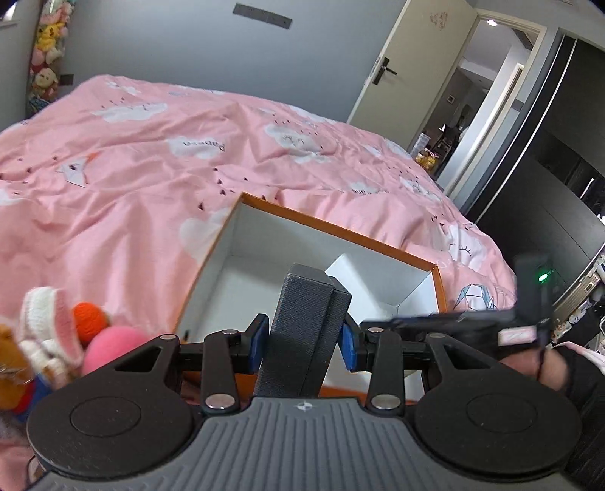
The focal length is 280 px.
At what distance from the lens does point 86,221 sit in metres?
0.318

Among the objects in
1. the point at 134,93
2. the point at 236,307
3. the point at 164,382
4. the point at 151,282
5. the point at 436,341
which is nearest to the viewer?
the point at 164,382

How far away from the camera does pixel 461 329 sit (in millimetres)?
214

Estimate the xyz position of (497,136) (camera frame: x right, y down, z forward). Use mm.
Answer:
(1495, -906, 1678)

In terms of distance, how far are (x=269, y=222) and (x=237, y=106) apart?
619 millimetres

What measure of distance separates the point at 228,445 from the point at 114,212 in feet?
1.338

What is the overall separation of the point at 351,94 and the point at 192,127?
180.7 cm

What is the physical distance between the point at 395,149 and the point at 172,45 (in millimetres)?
1614

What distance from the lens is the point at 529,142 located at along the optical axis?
4.818 feet

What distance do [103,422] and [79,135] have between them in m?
0.697

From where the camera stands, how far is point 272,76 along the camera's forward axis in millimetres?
1772

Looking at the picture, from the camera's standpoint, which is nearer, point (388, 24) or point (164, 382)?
point (164, 382)

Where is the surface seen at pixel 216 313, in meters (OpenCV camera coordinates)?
(-0.113, 0.077, 0.344)

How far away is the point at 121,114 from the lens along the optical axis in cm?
58.2

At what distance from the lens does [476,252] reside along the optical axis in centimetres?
62.3

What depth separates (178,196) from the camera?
41.7 centimetres

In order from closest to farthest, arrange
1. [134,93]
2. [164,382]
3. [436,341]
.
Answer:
[164,382], [436,341], [134,93]

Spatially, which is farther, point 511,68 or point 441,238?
point 511,68

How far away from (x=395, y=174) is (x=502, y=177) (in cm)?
132.4

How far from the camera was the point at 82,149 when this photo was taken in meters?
0.437

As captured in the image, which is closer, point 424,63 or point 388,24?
point 388,24

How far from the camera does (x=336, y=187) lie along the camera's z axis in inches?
30.18

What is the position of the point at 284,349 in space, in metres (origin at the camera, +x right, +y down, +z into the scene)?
(-0.009, 0.045, 0.126)
